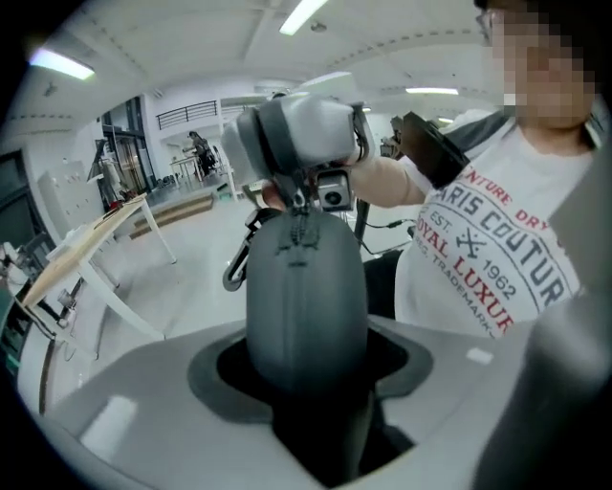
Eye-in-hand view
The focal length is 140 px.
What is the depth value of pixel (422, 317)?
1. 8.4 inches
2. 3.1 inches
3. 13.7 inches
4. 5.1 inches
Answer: 1
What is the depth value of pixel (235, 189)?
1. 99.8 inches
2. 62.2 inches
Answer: 1
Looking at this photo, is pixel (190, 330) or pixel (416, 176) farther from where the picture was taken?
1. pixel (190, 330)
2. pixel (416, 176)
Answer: 1
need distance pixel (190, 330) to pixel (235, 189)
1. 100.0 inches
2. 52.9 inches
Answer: 1
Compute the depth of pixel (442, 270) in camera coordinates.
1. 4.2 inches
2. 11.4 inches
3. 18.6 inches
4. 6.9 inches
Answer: 4
